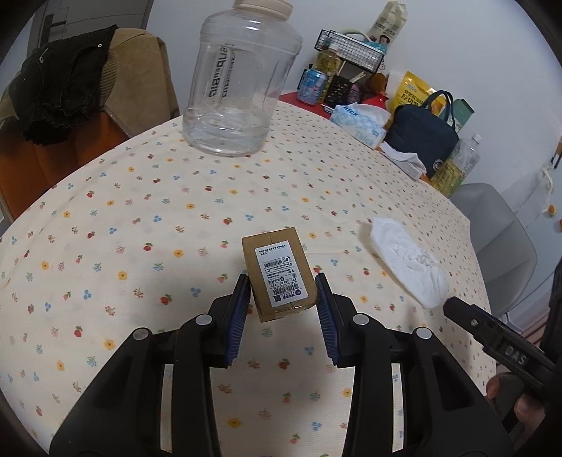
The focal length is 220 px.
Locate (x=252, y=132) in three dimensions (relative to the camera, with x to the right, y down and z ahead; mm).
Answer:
(-35, -116, 251)

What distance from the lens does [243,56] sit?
16.9 centimetres

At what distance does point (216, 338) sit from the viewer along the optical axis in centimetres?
7.1

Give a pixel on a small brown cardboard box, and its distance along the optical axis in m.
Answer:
[279, 272], 0.109 m

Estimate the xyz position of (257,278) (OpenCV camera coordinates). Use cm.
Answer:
(-1.2, 2.7, 10.8)

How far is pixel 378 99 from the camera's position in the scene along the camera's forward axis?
520 millimetres

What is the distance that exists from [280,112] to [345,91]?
41.1cm

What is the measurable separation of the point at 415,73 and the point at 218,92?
0.92m

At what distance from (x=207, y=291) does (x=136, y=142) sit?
21.2 centimetres

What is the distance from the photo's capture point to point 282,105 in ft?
1.56

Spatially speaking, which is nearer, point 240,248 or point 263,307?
point 263,307

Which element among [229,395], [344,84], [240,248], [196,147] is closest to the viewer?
[229,395]

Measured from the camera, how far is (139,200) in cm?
16.6

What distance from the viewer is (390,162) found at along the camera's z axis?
46.8 cm

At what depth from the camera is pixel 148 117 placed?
0.32 m

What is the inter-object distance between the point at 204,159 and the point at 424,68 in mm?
982

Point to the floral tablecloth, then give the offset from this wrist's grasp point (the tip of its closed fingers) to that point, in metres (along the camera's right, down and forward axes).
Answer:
(141, 225), offset (-0.115, -0.035, 0.021)

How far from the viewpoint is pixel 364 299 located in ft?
0.59

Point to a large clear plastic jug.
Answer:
[242, 77]

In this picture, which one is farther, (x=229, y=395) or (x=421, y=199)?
(x=421, y=199)
